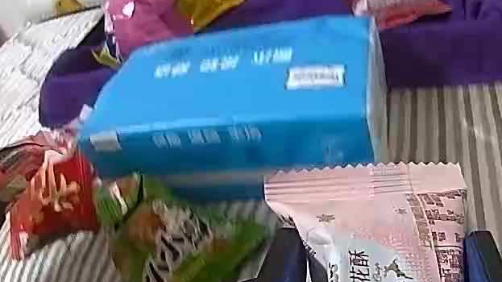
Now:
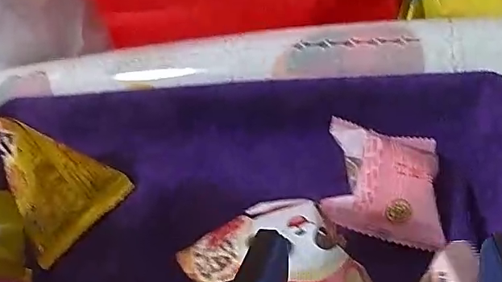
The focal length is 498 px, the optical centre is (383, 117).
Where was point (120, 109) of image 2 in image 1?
out of view
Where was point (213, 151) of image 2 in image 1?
out of view
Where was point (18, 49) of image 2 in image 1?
out of view
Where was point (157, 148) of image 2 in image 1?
out of view
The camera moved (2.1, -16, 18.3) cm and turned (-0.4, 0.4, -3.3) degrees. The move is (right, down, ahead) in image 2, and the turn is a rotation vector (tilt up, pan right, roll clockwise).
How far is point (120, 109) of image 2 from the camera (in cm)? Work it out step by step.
In image 1: out of view, so can't triangulate
Depth by eye ≈ 27.1 cm
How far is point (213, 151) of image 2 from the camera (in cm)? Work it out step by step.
In image 1: out of view, so can't triangulate
Depth by eye ≈ 26.4 cm
